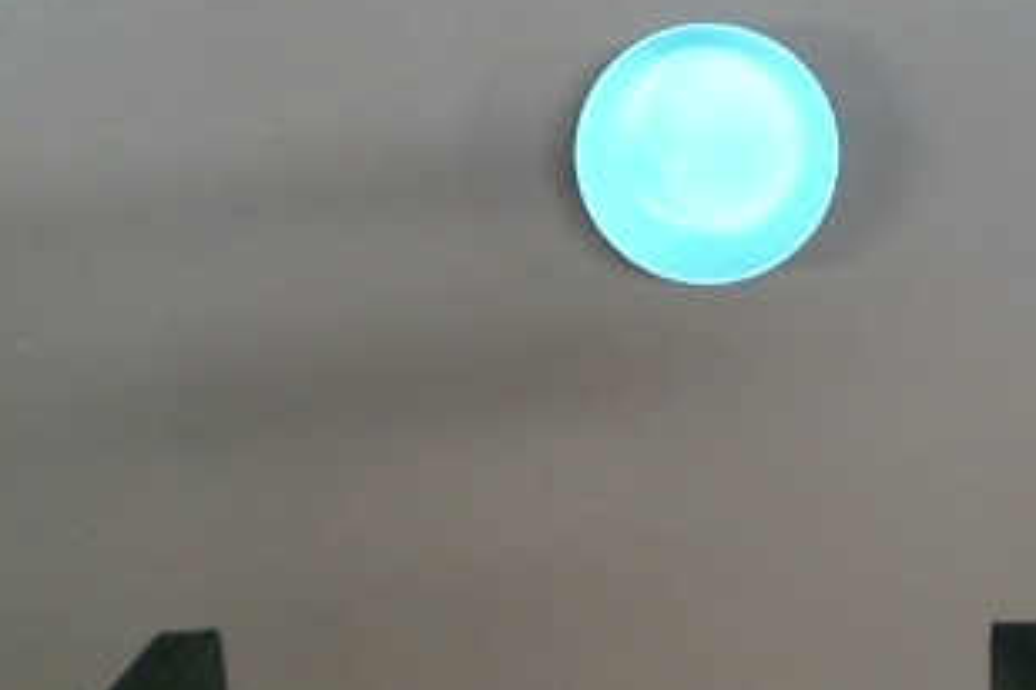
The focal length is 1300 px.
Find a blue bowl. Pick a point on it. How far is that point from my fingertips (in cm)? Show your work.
Where the fingertips would meet: pixel (610, 647), depth ≈ 16.4 cm
Blue bowl: pixel (709, 152), depth ≈ 62.6 cm
Ahead = object depth - fingertip depth = 62.6 - 16.4 = 46.2 cm
Right of the fingertips ≈ 1.7 cm
Down from the fingertips ≈ -7.1 cm
Straight-line distance = sqrt(ahead^2 + right^2 + down^2) = sqrt(46.2^2 + 1.7^2 + (-7.1)^2) = 46.8 cm
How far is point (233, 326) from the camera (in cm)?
65.6
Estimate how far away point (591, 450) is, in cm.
66.2
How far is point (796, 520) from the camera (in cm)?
66.5
